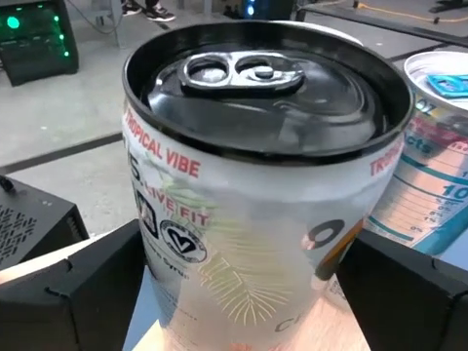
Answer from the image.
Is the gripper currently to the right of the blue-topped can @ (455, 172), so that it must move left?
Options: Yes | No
No
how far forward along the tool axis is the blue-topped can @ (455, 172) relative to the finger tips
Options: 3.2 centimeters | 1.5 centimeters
1.5 centimeters
